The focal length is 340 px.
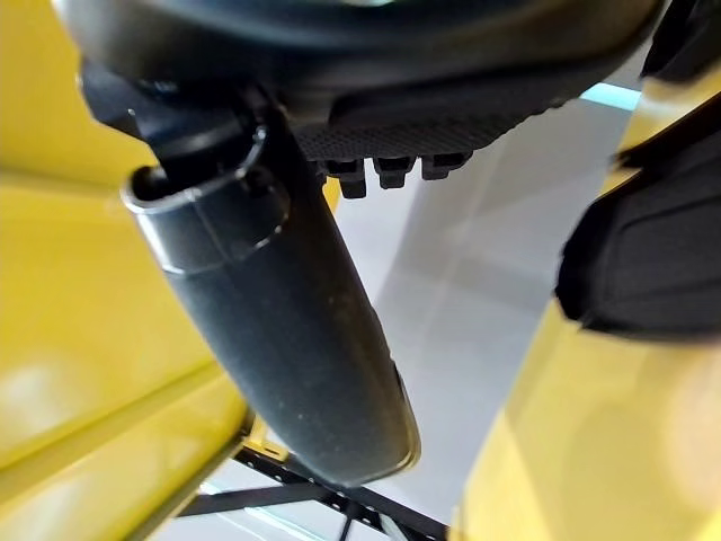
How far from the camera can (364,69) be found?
2.06 inches

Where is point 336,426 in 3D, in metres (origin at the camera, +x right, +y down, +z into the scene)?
(-0.004, 0.027, 0.064)

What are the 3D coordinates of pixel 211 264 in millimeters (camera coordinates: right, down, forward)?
(-22, -2, 51)

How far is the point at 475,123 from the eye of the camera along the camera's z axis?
0.063m

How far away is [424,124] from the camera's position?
0.204ft

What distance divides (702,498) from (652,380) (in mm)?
79

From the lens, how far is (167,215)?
48 millimetres

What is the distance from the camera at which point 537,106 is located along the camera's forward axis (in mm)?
60

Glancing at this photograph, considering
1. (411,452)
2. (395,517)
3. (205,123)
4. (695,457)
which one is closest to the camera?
(205,123)

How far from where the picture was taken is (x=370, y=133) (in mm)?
64

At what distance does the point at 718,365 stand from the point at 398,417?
22.7cm

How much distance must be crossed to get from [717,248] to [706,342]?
0.054 m

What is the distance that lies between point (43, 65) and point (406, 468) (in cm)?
19.5

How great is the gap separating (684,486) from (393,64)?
0.266 meters

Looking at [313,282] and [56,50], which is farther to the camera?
[56,50]

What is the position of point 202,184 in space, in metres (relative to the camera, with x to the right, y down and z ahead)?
(-0.022, -0.014, 0.048)

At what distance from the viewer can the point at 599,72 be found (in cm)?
5.4

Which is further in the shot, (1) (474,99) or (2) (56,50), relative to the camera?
(2) (56,50)

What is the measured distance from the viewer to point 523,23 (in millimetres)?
48

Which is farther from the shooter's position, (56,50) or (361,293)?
(56,50)

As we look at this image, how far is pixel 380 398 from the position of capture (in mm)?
65

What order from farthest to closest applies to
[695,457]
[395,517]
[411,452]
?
[395,517], [695,457], [411,452]

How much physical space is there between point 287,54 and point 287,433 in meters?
0.063
